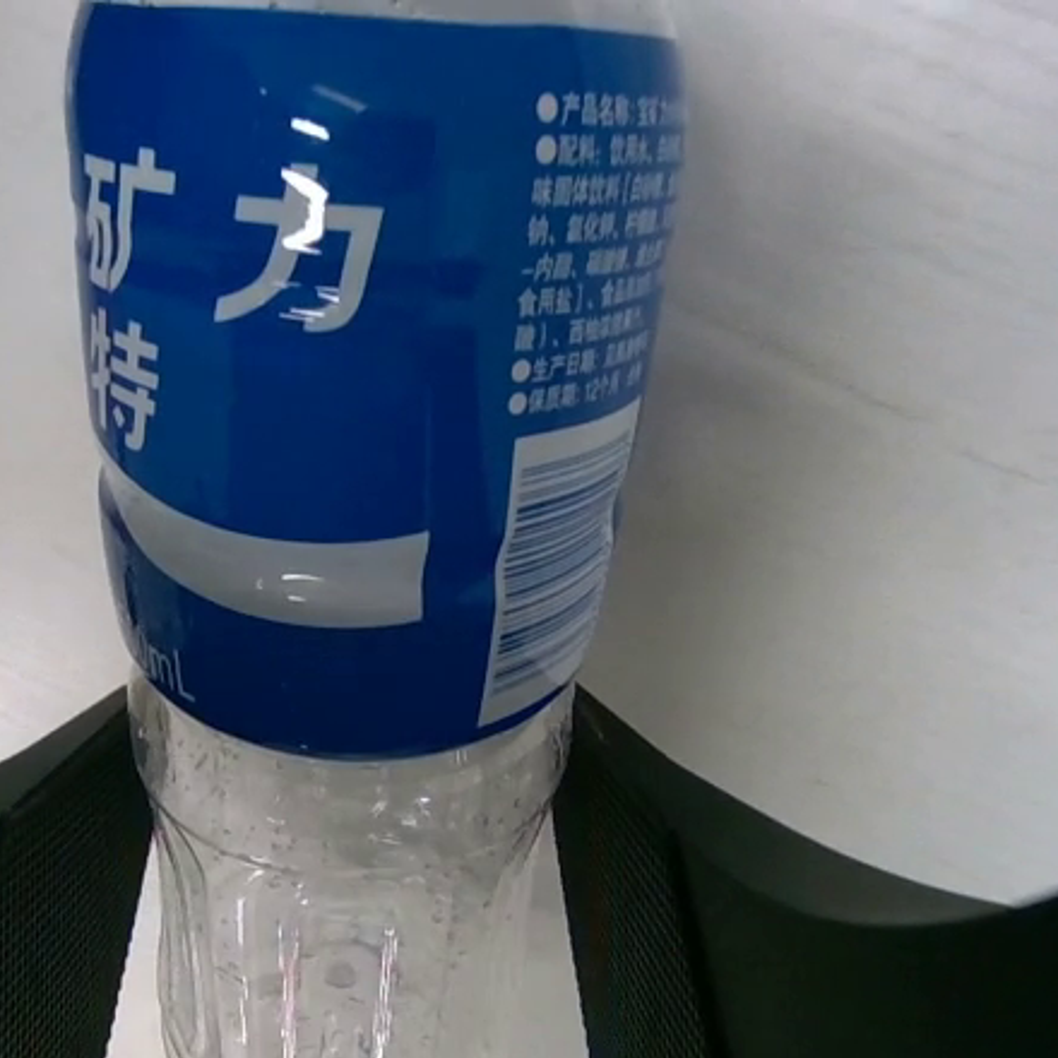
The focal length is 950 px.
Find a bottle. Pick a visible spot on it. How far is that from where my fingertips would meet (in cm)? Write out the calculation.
Where the fingertips would meet: pixel (357, 696), depth ≈ 14.9 cm
Bottle: pixel (373, 222), depth ≈ 7.7 cm
Ahead = object depth - fingertip depth = 7.7 - 14.9 = -7.2 cm
Right of the fingertips ≈ 0.4 cm
Down from the fingertips ≈ -4.7 cm
Straight-line distance = √(ahead² + right² + down²) = √((-7.2)² + 0.4² + (-4.7)²) = 8.6 cm
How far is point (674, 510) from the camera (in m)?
0.148
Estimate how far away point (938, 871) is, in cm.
17.0
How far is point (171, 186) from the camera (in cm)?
7.8
